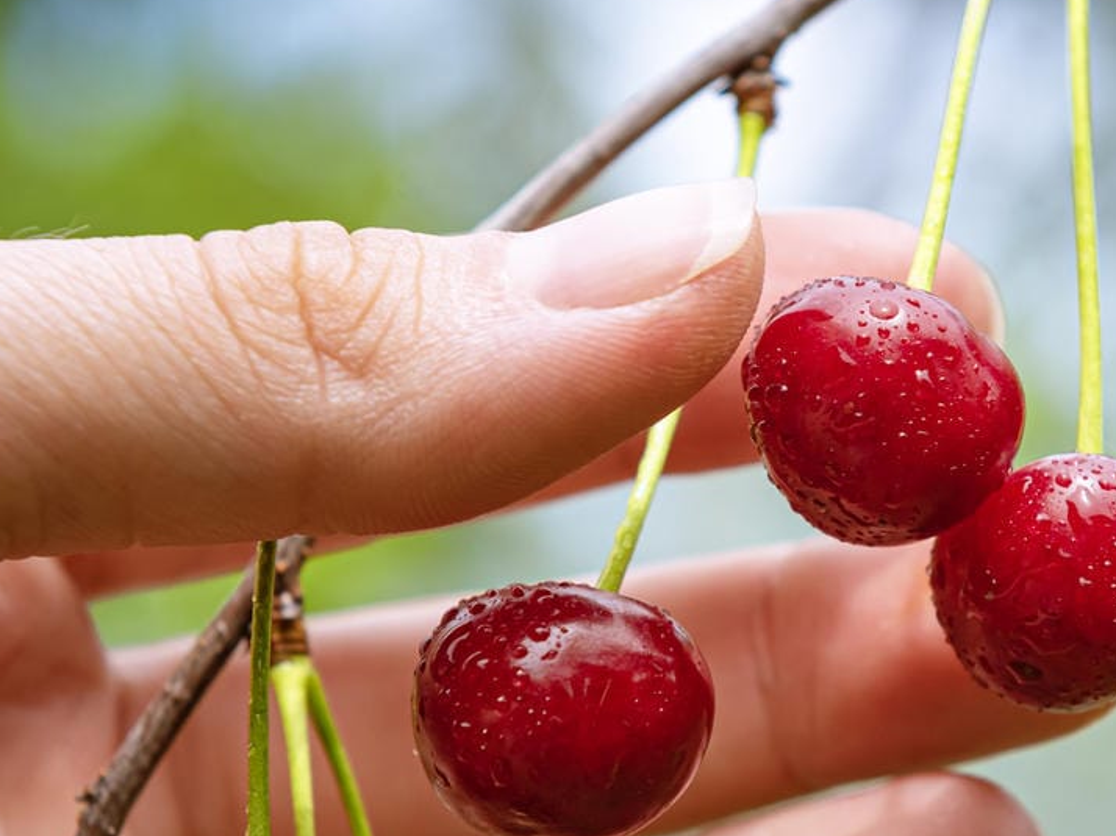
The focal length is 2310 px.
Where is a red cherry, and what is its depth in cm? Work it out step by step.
Location: (561, 713)
Edges: (414, 708), (715, 719)
Size in pixels = sqrt((715 - 414)**2 + (719 - 708)**2) = 301 px
Actual size ~ 1.9 cm
Distance from the camera = focal length * actual size / size in pixels = 2310 * 1.9 / 301 = 14.6 cm
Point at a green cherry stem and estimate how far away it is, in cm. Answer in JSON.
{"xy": [307, 816], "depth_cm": 15.7}
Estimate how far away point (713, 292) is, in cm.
15.7
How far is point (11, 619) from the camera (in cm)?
23.6
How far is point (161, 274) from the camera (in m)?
0.160
